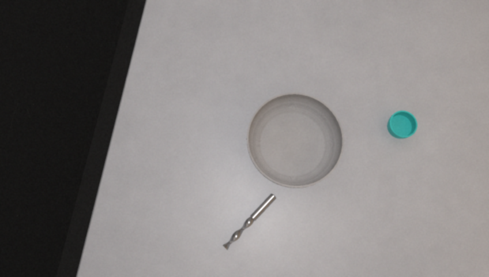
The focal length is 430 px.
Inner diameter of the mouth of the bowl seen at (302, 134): 107 mm
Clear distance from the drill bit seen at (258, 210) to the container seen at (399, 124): 160 mm
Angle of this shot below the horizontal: 77°
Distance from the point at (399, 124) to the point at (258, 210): 204 mm
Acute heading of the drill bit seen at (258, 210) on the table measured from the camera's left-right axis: 46°
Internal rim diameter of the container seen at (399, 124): 30 mm
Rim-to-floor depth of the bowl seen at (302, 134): 26 mm
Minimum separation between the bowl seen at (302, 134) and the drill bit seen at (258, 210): 17 mm
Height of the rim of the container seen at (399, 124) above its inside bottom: 11 mm
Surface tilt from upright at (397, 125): 90°
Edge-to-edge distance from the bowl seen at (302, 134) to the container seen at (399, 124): 65 mm
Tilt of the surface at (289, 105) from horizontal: 46°
